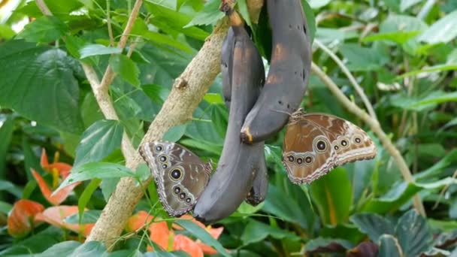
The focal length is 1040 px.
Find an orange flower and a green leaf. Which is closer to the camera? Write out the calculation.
Orange flower: pixel (61, 216), depth ≈ 119.9 cm
Green leaf: pixel (96, 172), depth ≈ 85.6 cm
Depths: 85.6 < 119.9
Answer: green leaf
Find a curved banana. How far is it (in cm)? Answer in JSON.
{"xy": [234, 149], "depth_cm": 76.1}
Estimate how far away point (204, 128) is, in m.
1.153
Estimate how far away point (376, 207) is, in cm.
146.6
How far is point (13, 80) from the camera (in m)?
1.116
